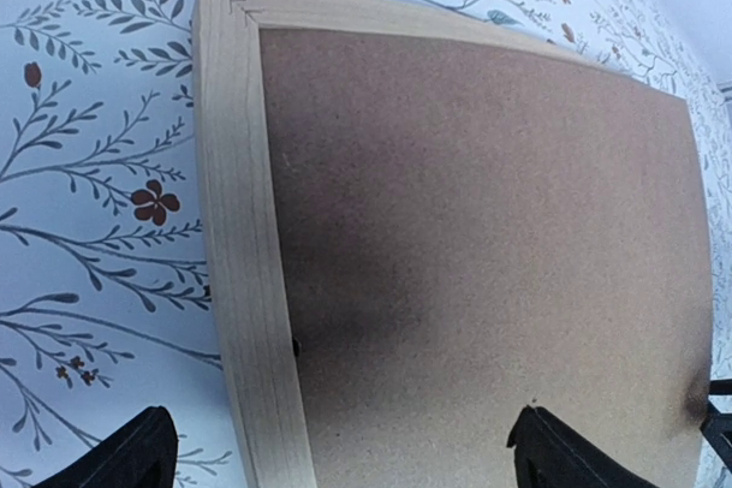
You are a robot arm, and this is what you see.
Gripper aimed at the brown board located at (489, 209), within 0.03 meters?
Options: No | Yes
No
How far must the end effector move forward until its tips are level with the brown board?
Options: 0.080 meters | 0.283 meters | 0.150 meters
0.080 meters
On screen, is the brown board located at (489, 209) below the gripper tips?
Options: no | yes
no
